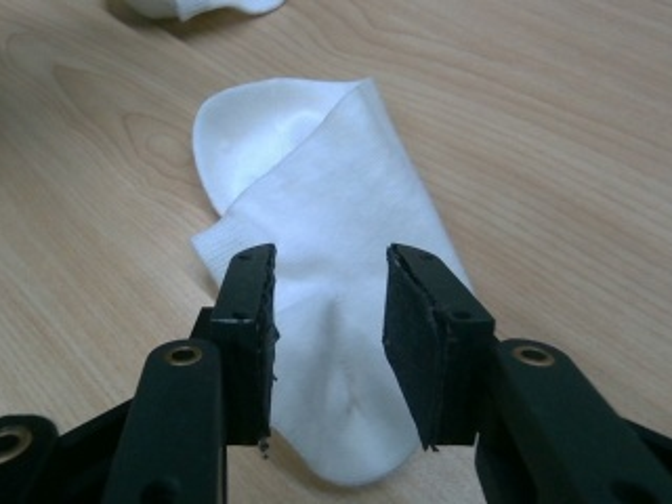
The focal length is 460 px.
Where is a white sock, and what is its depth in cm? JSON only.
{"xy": [313, 185], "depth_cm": 14.7}
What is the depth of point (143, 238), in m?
0.17
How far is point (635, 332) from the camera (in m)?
0.14
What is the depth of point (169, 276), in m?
0.16
